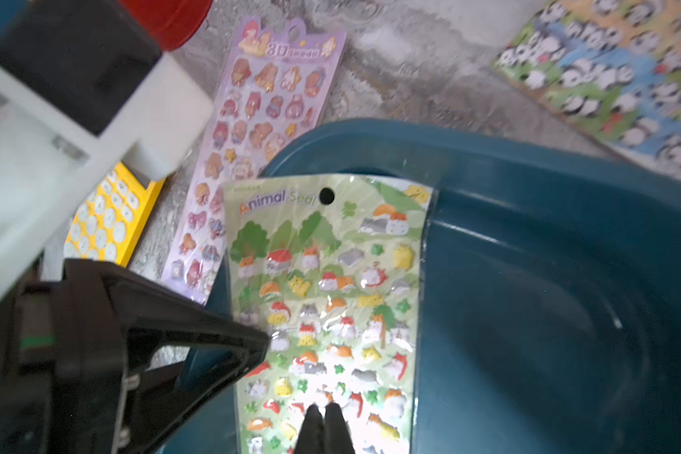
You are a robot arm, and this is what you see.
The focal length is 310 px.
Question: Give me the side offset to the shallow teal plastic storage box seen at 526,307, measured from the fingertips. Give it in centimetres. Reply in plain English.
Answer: Best guess: 8.8 centimeters right.

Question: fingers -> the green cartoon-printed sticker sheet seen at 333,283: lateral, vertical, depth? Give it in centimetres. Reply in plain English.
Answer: That's 0.2 centimeters right, 0.2 centimeters up and 6.7 centimeters forward.

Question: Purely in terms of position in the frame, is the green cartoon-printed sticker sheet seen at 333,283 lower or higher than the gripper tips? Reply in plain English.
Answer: In the frame, the green cartoon-printed sticker sheet seen at 333,283 appears higher than the gripper tips.

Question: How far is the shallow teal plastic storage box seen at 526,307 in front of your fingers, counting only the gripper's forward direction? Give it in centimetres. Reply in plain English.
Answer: Still 5.0 centimeters.

